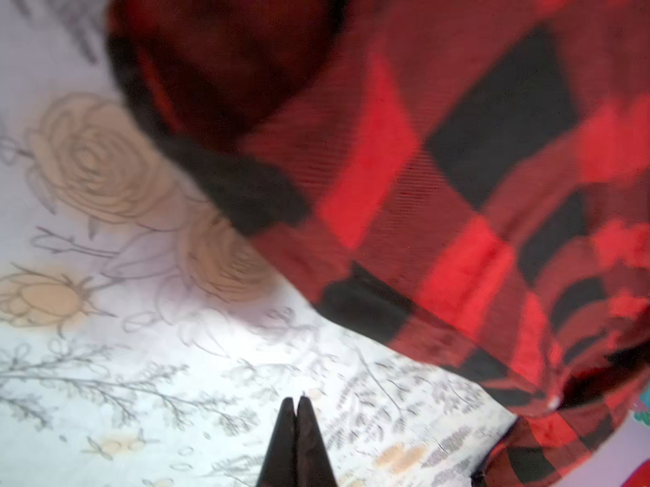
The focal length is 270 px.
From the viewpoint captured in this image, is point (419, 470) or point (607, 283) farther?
point (419, 470)

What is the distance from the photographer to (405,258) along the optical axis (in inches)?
3.98

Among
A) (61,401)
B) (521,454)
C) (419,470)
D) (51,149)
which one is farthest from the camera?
(521,454)

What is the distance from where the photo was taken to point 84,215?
0.059 m

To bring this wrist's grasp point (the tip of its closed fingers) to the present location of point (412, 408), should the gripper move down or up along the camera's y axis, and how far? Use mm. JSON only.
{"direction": "down", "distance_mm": 54}

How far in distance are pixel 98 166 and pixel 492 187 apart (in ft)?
0.396

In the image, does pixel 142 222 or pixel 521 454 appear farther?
pixel 521 454

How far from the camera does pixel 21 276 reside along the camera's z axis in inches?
2.30

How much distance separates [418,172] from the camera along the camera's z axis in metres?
0.089

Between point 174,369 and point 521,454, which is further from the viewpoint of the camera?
point 521,454

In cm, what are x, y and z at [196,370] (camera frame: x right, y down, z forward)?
(-4.8, 4.4, 9.5)

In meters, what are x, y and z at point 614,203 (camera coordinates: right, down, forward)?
(0.133, -0.017, 0.141)

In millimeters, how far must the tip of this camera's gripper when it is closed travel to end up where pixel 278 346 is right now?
24

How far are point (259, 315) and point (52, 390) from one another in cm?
6.6

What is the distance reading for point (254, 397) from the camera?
116 millimetres

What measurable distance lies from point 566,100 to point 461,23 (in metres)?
0.051

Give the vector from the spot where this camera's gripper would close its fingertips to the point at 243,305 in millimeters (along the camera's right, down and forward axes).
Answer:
(-18, -34, -1)

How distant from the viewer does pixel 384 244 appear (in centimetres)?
9.3

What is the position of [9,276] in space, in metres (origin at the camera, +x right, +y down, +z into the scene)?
(-0.075, 0.007, 0.057)

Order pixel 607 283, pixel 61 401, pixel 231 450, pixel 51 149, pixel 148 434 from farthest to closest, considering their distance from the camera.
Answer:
pixel 607 283, pixel 231 450, pixel 148 434, pixel 61 401, pixel 51 149

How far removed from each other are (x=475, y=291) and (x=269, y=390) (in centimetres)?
9.9

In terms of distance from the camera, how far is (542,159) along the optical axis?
108mm

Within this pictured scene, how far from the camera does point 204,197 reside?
7.0 cm

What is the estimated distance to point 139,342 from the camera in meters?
0.080

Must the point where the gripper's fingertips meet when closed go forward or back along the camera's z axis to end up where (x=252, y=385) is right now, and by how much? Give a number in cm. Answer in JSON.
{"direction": "forward", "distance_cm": 2.0}

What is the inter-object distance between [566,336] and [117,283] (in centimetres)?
26.2
